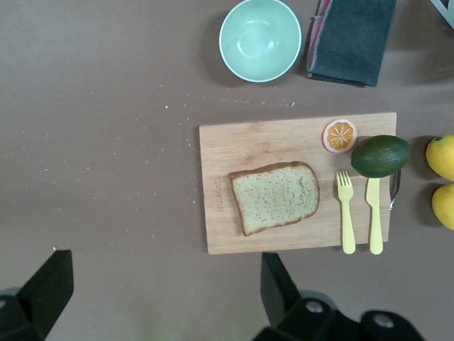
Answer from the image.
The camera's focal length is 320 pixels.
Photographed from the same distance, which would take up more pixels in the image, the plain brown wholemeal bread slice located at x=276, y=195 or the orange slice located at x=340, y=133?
the plain brown wholemeal bread slice
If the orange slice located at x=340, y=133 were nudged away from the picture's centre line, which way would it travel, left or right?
right
